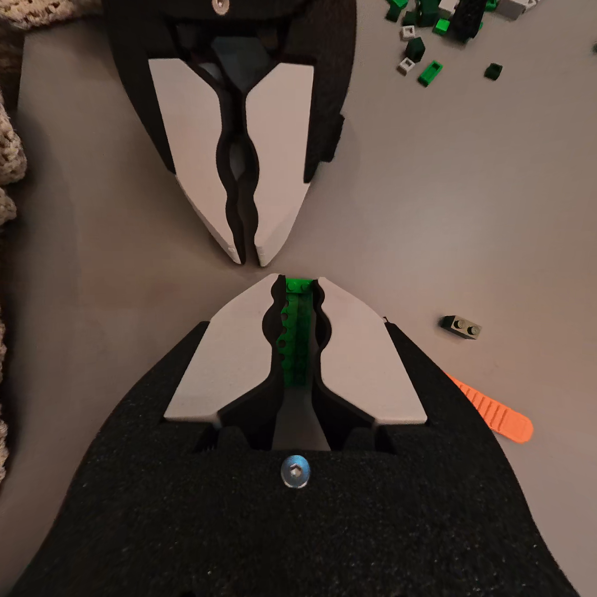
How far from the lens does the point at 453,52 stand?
6.74 inches

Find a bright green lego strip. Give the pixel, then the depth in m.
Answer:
(296,336), 0.148 m

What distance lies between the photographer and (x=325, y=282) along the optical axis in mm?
119

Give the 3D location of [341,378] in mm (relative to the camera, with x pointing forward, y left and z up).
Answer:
(73, -12, -23)

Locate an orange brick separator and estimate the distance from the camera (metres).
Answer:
(494,413), 0.140 metres

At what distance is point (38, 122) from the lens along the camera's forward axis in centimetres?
17.1

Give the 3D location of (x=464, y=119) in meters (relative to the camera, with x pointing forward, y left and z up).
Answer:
(0.166, -0.110, 0.118)

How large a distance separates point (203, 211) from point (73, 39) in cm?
18.6

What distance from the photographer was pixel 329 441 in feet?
0.476

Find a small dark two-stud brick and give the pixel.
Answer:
(462, 326)

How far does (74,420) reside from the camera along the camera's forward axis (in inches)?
5.87

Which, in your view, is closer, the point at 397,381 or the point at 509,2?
the point at 397,381

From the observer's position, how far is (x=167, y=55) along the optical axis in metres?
0.095

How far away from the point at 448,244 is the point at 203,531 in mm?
175

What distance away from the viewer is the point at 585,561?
0.135 meters

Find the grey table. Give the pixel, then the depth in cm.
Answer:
[452, 210], 15.9 cm

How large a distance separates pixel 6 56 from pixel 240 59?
0.588 feet

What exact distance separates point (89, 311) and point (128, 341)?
0.032m

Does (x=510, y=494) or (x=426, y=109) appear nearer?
(x=510, y=494)

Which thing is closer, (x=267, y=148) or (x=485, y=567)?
(x=485, y=567)

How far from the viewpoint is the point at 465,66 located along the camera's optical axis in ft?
0.557
